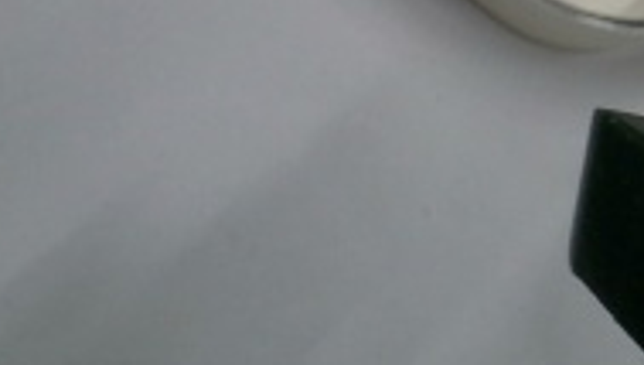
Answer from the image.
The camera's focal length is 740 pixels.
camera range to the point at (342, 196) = 5.7 inches
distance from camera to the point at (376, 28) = 6.3 inches
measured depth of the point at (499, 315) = 5.6 inches
